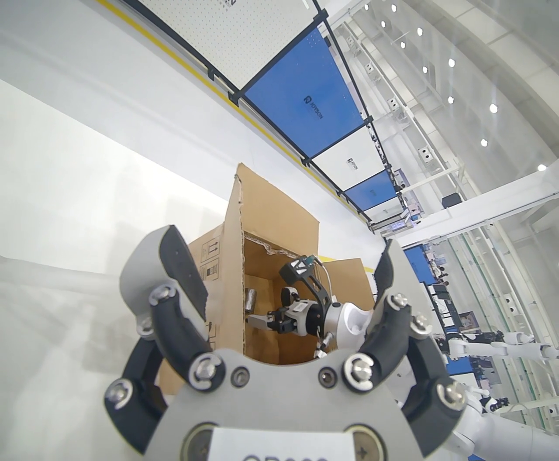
Identify whichever of the spot at pixel (x=101, y=156) and the spot at pixel (x=454, y=251) lies farther from the camera. Format: JSON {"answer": "spot at pixel (x=454, y=251)"}
Identify whichever of the spot at pixel (x=84, y=240) and the spot at pixel (x=142, y=233) lies farther from the camera. Format: JSON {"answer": "spot at pixel (x=142, y=233)"}
Identify whichever of the spot at pixel (x=386, y=86) and the spot at pixel (x=336, y=176) lies farther from the camera. Format: JSON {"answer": "spot at pixel (x=386, y=86)"}
Camera distance of the spot at pixel (x=393, y=184) in metres? Roughly is fine. Format: JSON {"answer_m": 4.3}
The spot at pixel (x=454, y=251) and the spot at pixel (x=336, y=176): distance in metres? Roughly is fine. Format: JSON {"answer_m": 6.4}
Calculate the distance from the spot at pixel (x=393, y=184) to the spot at pixel (x=142, y=233). In metres, please. Roughly is fine. Format: JSON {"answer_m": 4.7}
